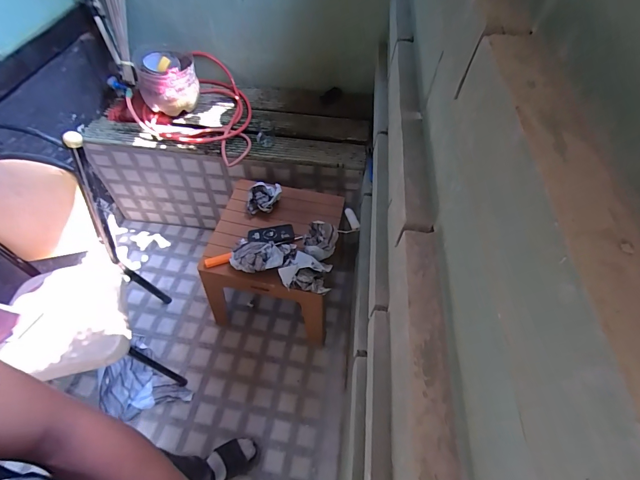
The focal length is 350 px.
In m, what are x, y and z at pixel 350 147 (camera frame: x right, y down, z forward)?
(0.131, -0.398, 1.501)

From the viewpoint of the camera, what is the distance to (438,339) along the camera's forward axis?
430 mm

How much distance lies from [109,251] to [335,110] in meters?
1.112

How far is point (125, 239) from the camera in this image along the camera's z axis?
1.741 meters

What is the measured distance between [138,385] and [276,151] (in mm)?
1075

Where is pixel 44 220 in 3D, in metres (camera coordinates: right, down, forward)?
(-0.771, -0.054, 0.975)

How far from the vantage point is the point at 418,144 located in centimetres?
64.3

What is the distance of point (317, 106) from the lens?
1.614m

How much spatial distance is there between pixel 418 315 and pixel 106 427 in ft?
1.244

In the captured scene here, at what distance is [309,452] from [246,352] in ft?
1.521

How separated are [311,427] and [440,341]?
3.712ft

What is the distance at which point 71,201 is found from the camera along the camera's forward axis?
976mm

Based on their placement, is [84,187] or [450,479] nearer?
[450,479]

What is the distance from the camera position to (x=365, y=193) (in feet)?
4.371

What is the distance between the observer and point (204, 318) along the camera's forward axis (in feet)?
5.139

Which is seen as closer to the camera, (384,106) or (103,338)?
(103,338)

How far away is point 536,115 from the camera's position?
22.8 centimetres

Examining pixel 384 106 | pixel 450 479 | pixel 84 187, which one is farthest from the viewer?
pixel 384 106

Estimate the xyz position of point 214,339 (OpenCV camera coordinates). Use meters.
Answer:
(-0.464, 0.436, 1.525)

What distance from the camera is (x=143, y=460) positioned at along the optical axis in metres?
0.394

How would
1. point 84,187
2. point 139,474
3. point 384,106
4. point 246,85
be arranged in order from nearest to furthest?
point 139,474, point 84,187, point 384,106, point 246,85

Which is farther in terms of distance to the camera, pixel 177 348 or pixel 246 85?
pixel 246 85

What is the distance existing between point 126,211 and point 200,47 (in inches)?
33.54
